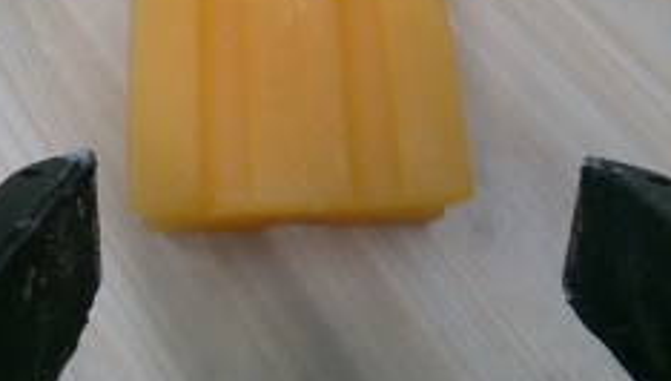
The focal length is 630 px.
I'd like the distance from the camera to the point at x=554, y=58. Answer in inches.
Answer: 7 inches
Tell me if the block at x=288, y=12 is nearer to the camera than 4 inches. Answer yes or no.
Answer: no
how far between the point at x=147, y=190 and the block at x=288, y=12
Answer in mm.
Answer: 49 millimetres
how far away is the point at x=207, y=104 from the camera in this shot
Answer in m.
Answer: 0.13 metres
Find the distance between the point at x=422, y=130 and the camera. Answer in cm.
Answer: 13 centimetres
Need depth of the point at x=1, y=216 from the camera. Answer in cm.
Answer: 7 centimetres
